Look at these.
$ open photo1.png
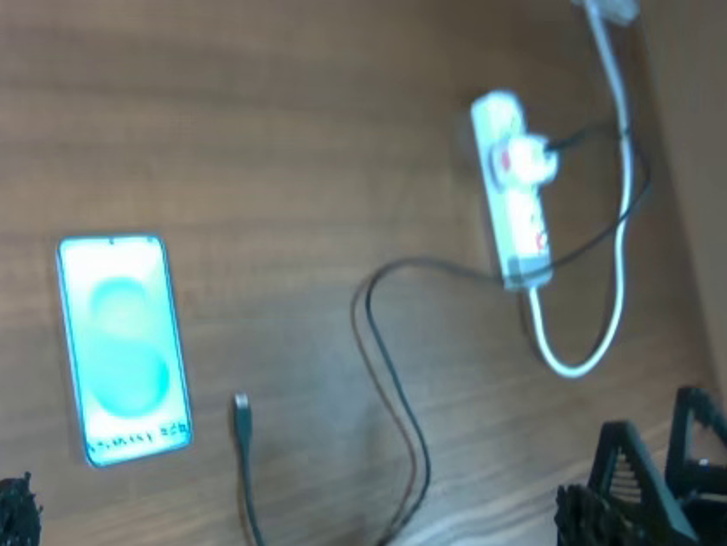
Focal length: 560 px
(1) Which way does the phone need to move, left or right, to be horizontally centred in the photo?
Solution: right
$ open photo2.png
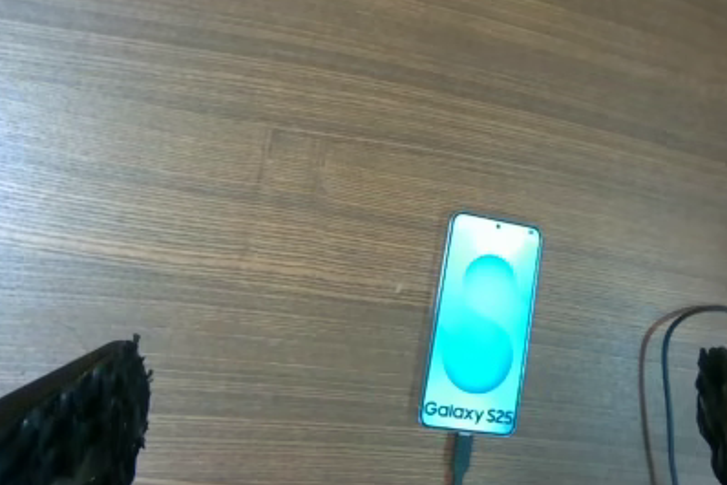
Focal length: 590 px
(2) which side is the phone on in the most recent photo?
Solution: right
